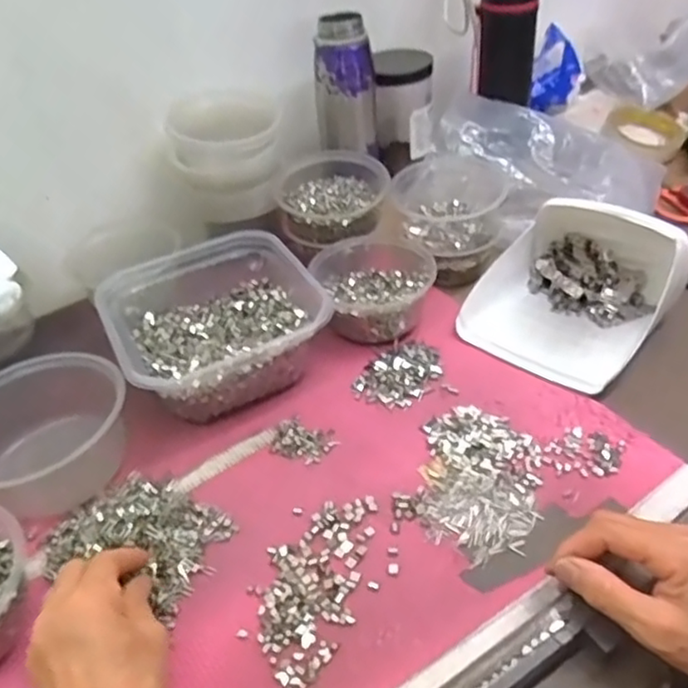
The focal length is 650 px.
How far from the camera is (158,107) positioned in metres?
0.685

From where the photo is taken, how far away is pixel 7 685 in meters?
0.388

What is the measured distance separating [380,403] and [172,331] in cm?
20.4

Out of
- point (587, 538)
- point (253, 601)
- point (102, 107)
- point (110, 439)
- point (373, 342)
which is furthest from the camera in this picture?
point (102, 107)

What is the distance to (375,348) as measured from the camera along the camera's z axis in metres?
0.594

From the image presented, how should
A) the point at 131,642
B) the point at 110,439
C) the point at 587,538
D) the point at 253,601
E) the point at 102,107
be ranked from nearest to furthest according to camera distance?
1. the point at 131,642
2. the point at 587,538
3. the point at 253,601
4. the point at 110,439
5. the point at 102,107

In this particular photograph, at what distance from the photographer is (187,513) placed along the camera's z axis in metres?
0.470

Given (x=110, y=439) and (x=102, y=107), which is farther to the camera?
(x=102, y=107)

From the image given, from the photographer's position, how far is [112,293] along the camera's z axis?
57.7cm

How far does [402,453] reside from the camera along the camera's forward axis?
19.78 inches

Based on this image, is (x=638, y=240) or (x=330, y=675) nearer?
(x=330, y=675)

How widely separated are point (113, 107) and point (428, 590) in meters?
0.558

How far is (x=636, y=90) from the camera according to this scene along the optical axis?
864 millimetres

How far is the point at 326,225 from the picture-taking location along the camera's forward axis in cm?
63.8

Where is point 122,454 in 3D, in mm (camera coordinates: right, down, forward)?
(-173, 86, 508)

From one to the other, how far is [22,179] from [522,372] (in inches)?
20.60

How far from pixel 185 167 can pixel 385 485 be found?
0.375 metres

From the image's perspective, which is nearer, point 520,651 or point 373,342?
point 520,651

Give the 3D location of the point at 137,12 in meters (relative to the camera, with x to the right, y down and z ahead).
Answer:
(-0.201, -0.323, 0.634)

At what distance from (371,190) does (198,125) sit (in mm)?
183

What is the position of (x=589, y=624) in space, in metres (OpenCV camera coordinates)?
(0.142, 0.162, 0.375)

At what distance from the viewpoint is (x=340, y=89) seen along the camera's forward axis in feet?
2.284

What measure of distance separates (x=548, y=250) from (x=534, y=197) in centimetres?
9.6
